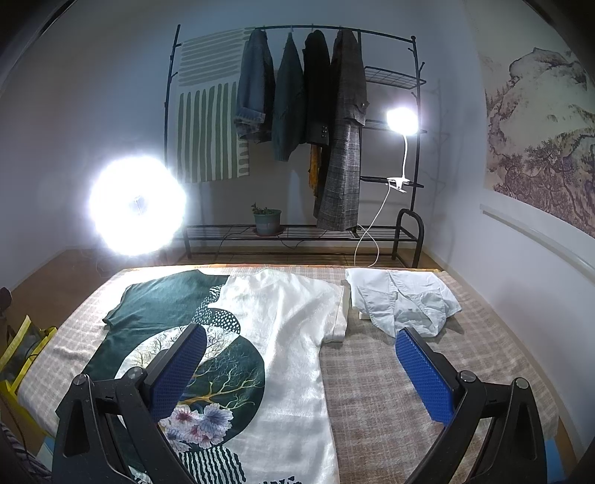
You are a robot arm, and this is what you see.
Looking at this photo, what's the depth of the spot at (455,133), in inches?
Approx. 42.7 in
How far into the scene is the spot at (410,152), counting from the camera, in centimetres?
Approx. 137.5 cm
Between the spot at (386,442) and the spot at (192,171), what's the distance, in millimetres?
Approx. 1316 mm
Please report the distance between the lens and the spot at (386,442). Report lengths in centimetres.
Approx. 21.4 cm
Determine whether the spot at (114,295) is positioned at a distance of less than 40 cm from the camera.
No
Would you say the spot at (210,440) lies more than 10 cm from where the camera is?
Yes
